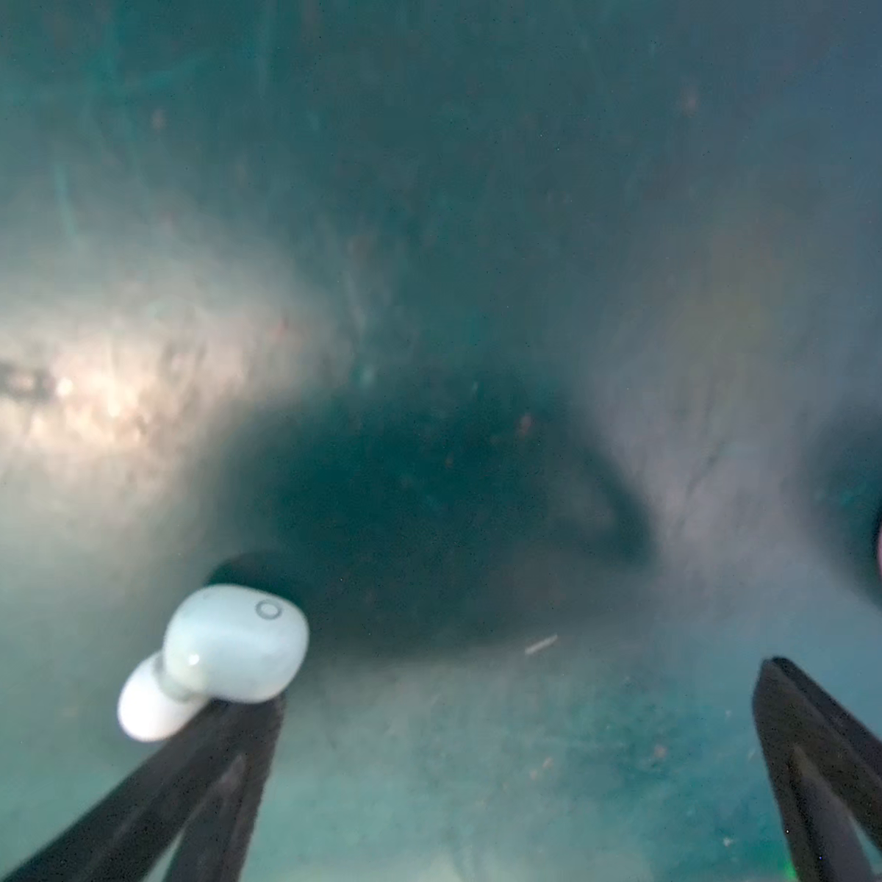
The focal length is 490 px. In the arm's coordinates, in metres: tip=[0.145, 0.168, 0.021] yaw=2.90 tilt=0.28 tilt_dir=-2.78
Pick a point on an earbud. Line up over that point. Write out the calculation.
Earbud: pixel (239, 635)
Where the gripper would land: (510, 644)
Offset right in the image ≈ -0.048 m
Offset up in the image ≈ 0.021 m
Image right, in the arm's axes = (cos(yaw), sin(yaw)) = (cos(2.90), sin(2.90)) = (-0.971, 0.239)
Image up, in the arm's axes = (-sin(yaw), cos(yaw)) = (-0.239, -0.971)
Move = offset right · image right + offset up · image up = -0.048 · (-0.971, 0.239) + 0.021 · (-0.239, -0.971) = (0.042, -0.032) m
New position = tip + move = (0.145, 0.168) + (0.042, -0.032) = (0.187, 0.136) m
Length of the move = √(0.042² + (-0.032)²) = 0.053 m
Lined up to begin with (within 0.02 m)? 0.053 ≥ 0.02, so no
